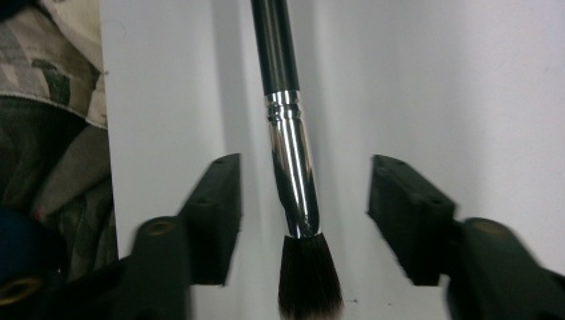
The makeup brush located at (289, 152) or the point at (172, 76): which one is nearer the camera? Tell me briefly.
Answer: It looks like the makeup brush located at (289, 152) is nearer.
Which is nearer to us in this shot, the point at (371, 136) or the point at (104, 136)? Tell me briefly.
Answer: The nearer one is the point at (371, 136).
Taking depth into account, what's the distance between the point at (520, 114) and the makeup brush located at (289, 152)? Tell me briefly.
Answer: It comes to 13.0 cm.
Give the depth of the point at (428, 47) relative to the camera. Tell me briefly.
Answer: Around 14.1 cm.
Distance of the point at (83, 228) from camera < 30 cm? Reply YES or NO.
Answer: YES.
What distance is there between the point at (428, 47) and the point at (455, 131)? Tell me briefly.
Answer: Best guess: 4.3 cm.
